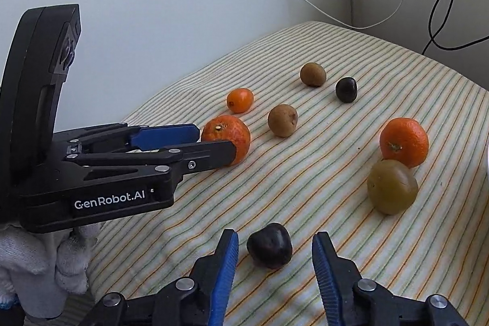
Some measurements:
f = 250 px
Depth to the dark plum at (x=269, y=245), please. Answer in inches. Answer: about 5.0 inches
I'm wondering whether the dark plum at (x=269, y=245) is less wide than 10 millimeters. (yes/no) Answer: no
